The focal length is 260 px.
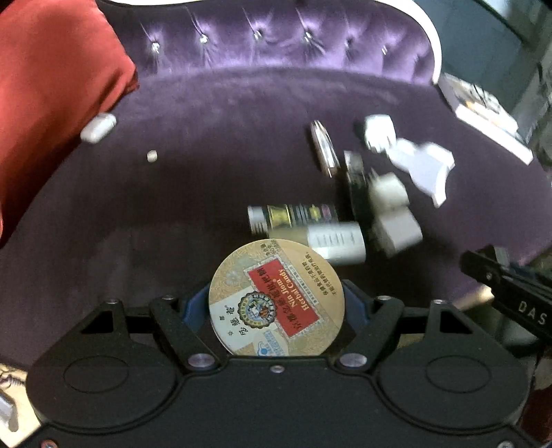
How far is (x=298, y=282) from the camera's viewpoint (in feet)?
0.416

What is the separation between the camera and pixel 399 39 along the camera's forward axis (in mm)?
419

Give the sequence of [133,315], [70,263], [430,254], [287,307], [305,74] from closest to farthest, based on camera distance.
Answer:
[133,315], [287,307], [70,263], [430,254], [305,74]

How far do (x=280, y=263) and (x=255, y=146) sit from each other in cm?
18.5

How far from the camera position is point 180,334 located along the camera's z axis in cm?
7.0

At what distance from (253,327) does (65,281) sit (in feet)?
0.640

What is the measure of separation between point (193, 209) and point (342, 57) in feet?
1.477

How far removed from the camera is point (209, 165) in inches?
10.18

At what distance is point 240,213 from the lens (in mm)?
233

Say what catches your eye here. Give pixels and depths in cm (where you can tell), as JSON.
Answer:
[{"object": "silver tube", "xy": [324, 146], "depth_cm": 27.1}, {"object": "white bracket", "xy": [424, 169], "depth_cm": 26.4}, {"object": "purple velvet seat", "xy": [241, 113], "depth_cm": 31.3}, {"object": "red cushion", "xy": [51, 79]}, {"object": "round candy tin", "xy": [276, 296], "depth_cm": 12.1}, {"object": "small case", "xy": [98, 127], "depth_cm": 26.1}]

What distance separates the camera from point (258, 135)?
0.955 feet

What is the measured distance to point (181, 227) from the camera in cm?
21.8

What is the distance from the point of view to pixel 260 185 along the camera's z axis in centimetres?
25.1

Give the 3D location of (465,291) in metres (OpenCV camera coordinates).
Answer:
(0.204, 0.072, 0.223)

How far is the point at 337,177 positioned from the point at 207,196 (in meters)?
0.136

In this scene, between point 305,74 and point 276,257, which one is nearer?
point 276,257

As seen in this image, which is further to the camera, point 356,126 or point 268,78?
point 268,78

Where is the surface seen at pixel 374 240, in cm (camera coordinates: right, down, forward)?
(9.0, 1.4, 23.3)
